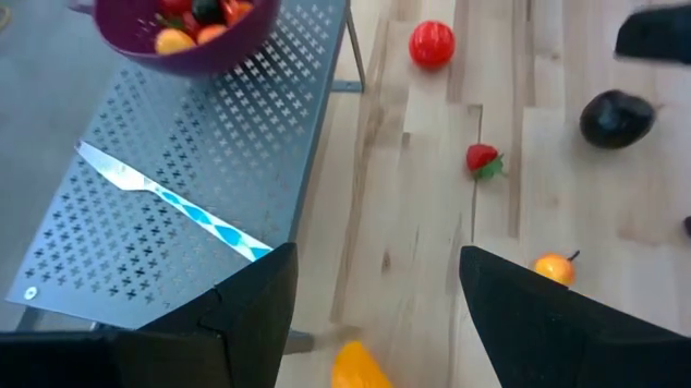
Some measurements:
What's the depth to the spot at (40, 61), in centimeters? 188.7 cm
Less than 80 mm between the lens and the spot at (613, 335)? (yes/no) yes
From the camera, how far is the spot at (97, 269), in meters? 0.264 m
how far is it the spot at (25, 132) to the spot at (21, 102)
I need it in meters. 0.202 m
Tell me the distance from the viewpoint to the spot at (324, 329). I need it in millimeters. 350 mm
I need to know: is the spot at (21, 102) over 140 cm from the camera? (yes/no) yes
